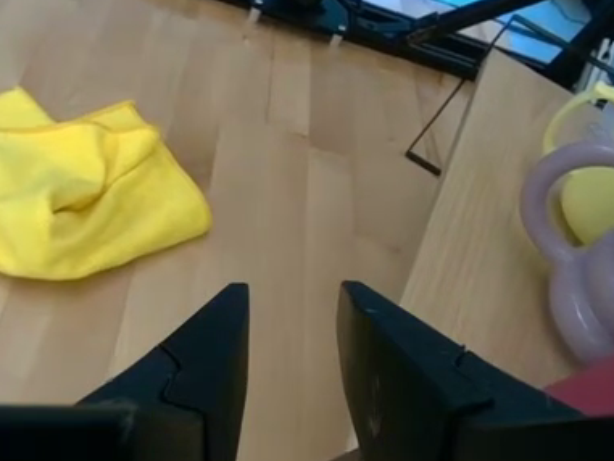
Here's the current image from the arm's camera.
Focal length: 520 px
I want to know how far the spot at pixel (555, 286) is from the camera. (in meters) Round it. Roughly 0.31 m.
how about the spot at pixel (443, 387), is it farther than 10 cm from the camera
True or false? false
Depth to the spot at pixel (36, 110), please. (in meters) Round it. It's 0.43 m away.
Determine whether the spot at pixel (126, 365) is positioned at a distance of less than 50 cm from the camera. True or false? true
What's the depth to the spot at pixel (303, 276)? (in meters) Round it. About 0.45 m from the camera.
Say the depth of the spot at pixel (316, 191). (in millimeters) Its depth is about 512 mm.
